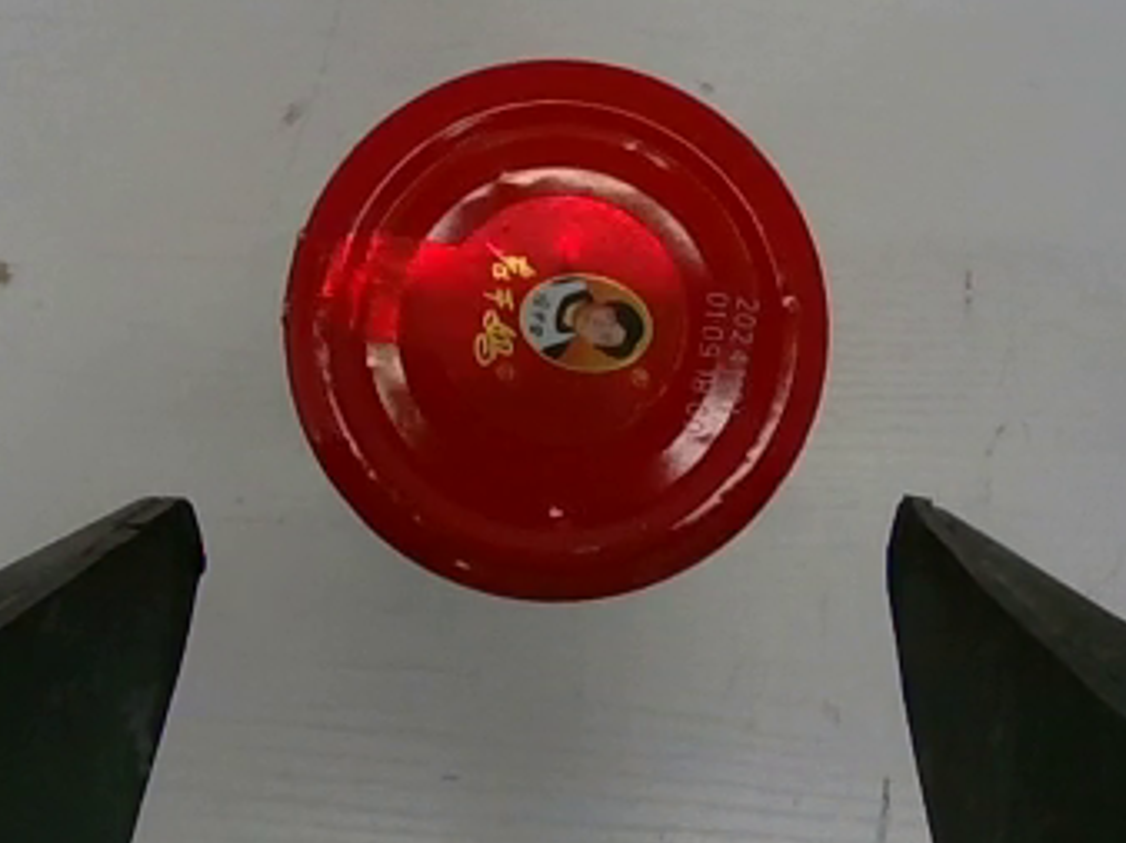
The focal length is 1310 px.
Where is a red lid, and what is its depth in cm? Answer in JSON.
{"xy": [561, 311], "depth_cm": 15.6}
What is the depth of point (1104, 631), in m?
0.106
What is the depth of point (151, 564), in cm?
13.6
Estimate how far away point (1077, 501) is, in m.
0.296
